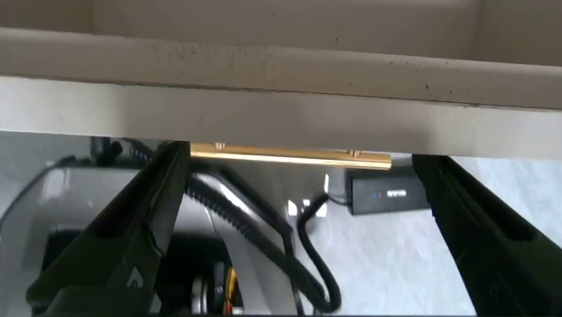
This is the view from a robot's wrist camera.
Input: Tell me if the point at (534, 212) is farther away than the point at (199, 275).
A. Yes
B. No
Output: A
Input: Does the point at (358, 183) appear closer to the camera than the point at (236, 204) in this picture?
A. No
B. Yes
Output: A
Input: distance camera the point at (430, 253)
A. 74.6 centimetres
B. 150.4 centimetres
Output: A
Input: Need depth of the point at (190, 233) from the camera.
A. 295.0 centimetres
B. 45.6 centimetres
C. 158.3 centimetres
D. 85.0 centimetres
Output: B
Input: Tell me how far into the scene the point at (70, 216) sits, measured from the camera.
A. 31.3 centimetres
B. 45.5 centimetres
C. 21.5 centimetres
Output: B
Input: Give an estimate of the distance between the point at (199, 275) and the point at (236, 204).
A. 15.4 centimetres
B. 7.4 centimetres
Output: A
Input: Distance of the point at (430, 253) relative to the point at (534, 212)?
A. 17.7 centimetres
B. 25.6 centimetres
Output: B
